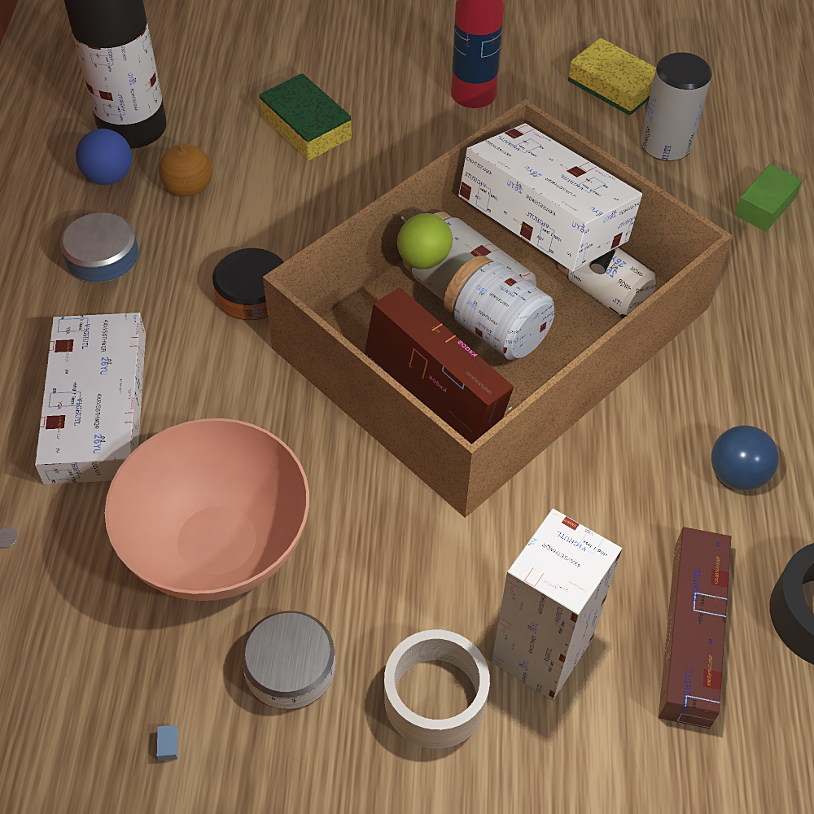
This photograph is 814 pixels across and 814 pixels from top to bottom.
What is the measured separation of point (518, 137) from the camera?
1.342m

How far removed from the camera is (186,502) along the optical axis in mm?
1212

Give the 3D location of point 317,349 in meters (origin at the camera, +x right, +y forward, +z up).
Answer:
(-0.092, 1.243, 0.059)

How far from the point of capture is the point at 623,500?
1.229 meters

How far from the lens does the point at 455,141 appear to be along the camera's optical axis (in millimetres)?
1534

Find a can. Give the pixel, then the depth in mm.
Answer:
(99,247), 1374 mm

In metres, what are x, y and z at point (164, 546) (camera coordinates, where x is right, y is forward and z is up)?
(-0.239, 1.183, -0.137)

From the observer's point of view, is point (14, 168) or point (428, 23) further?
point (428, 23)

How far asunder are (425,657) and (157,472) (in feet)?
1.058

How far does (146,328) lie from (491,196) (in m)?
0.412

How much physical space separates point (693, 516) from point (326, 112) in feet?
2.243

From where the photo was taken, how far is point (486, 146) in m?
1.320

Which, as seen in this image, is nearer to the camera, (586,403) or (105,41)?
(586,403)

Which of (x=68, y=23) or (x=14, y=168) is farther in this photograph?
(x=68, y=23)

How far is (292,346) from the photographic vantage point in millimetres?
1288

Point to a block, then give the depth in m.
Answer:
(167, 742), 1.065 m

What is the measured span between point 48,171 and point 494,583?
77.5cm

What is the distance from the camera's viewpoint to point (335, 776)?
3.483 feet

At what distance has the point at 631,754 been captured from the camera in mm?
1076
